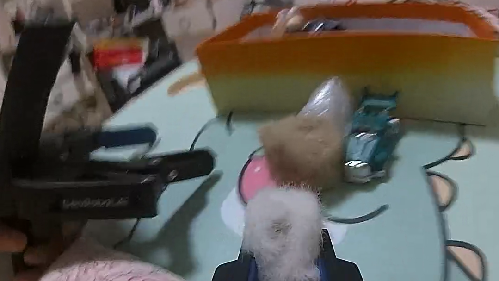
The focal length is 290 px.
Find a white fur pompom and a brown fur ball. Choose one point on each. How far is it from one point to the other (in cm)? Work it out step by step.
White fur pompom: at (284, 218), depth ≈ 10.7 cm
Brown fur ball: at (302, 146), depth ≈ 15.3 cm
Offset across the image ≈ 3.2 cm
Depth offset = 15.3 − 10.7 = 4.6 cm
Straight-line distance = √(offset across the image² + depth offset²) = √(3.2² + 4.6²) = 5.6 cm
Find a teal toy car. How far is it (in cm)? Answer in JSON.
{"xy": [373, 134], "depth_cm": 16.2}
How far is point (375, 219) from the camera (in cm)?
14.5
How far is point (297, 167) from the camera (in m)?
0.153
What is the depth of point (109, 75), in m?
1.455
